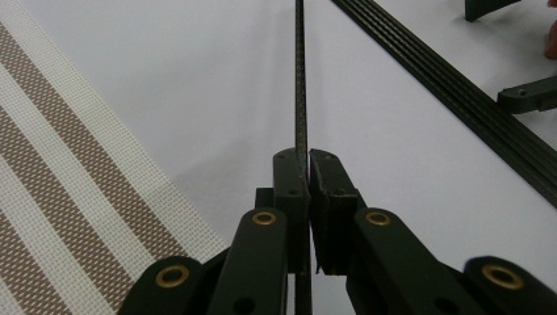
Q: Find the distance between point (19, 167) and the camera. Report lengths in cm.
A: Point (19, 167) has a depth from the camera of 12.7 cm.
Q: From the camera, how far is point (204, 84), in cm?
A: From the viewpoint of this photo, point (204, 84) is 16.0 cm away.
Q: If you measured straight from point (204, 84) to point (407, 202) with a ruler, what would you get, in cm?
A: The distance separating point (204, 84) and point (407, 202) is roughly 12.9 cm.
